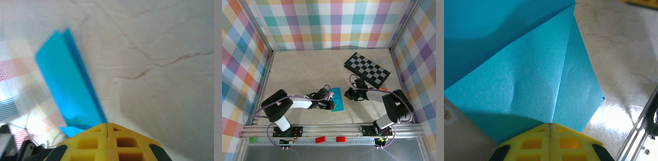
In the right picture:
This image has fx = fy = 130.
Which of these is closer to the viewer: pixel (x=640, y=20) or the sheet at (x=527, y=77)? the sheet at (x=527, y=77)
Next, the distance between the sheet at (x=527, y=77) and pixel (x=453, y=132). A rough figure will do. 4 centimetres
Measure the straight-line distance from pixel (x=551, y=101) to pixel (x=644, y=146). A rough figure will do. 26 centimetres
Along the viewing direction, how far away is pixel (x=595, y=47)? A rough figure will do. 12 centimetres
